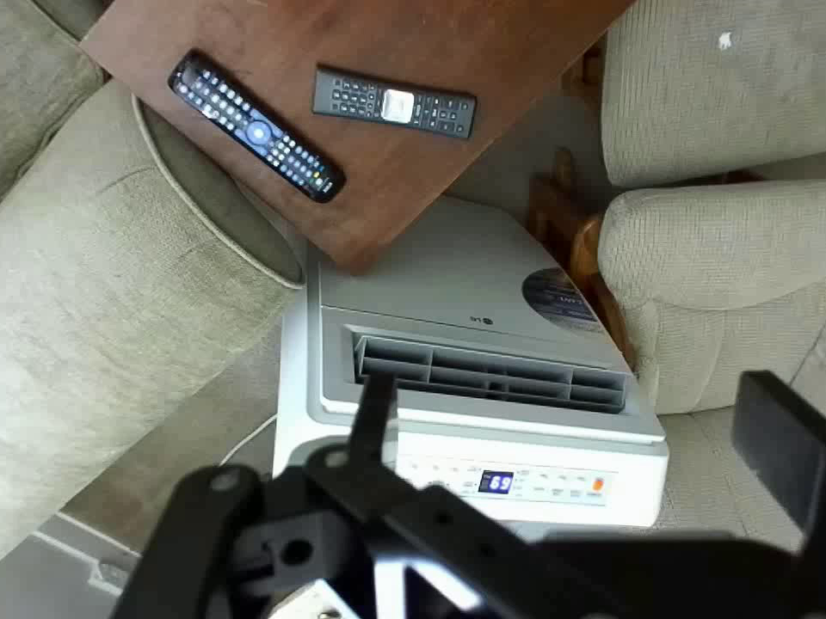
**Question:** Is the black remote near <200, 82> more than 0.1 m in width?
**Answer:** no

**Question:** Which horizontal direction should the black remote near <200, 82> be moved so that it is in the centre of the image, not off to one side?
**Answer:** right

